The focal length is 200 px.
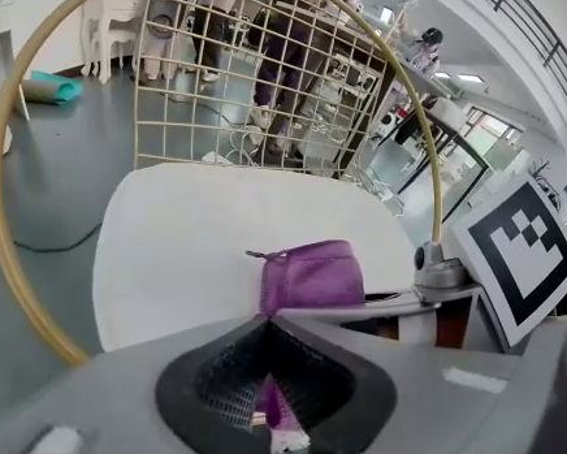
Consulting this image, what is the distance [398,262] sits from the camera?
0.288 meters

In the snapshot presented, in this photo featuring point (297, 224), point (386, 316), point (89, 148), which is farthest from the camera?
point (89, 148)

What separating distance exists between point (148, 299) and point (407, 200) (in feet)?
6.525

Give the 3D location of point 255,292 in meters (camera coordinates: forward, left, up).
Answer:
(0.175, 0.025, -0.060)

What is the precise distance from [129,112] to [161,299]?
1403 millimetres

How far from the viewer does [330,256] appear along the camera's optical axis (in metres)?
0.164

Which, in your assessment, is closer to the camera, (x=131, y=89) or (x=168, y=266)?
(x=168, y=266)

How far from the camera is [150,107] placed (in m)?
1.016

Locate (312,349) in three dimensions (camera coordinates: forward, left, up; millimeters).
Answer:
(75, -13, -51)

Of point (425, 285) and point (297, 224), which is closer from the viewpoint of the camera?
point (425, 285)

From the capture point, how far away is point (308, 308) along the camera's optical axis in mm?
133

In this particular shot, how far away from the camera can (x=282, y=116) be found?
33.41 inches

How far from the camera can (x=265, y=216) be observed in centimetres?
24.3

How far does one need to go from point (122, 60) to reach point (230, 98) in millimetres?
1294

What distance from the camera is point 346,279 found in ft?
0.491

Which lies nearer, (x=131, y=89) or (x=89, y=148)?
(x=89, y=148)

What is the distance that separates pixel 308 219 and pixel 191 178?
16.3cm

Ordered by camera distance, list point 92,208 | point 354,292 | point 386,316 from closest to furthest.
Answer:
point 386,316, point 354,292, point 92,208

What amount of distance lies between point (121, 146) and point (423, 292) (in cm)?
118.1

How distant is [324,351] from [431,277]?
8.0 cm

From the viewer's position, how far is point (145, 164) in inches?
29.59

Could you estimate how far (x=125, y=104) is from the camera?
3.074ft

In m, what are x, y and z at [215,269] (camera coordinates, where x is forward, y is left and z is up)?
(0.166, 0.060, -0.039)
